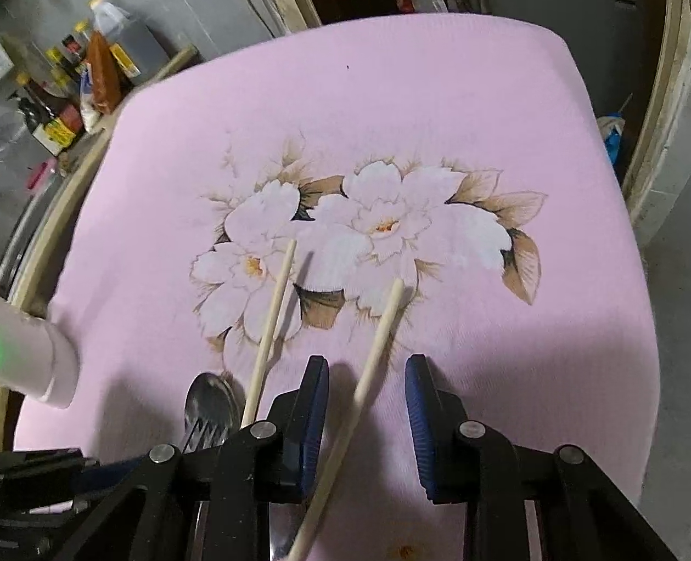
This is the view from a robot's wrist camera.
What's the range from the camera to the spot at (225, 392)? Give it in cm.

about 13 cm

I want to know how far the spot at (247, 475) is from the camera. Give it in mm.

about 63 mm

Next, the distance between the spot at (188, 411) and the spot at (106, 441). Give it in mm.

about 100 mm

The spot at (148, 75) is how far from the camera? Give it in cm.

about 51 cm

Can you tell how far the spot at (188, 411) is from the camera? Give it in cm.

about 13 cm

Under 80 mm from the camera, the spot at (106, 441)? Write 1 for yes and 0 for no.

0

